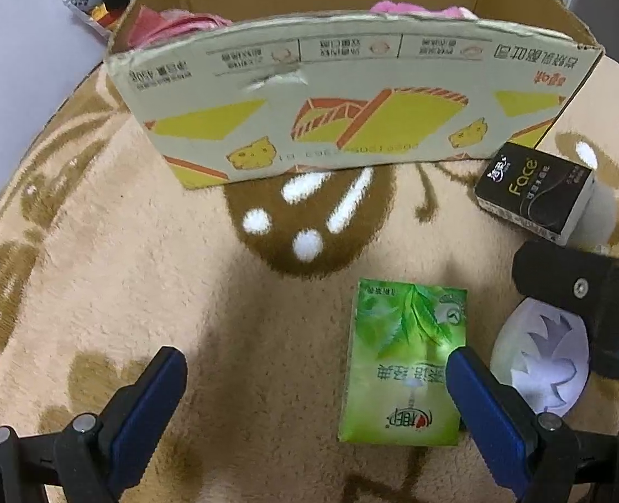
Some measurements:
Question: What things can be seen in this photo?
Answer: A printed cardboard box with pink items inside, a green packet, a small black packet, a pale purple oval object with a carved pattern, a tan and brown patterned fabric, and parts of a black and blue gripper.

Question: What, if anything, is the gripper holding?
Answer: The gripper's jaws are open and it doesn't appear to be holding anything.

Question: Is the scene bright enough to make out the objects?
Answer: Yes, the lighting is adequate and the objects are easy to make out, with some soft shadows on the fabric.

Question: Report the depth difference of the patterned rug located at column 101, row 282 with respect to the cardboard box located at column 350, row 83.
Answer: 4.7 cm

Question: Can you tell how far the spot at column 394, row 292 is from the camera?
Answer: 14.8 cm

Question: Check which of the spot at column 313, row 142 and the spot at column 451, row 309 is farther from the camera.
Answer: The spot at column 313, row 142

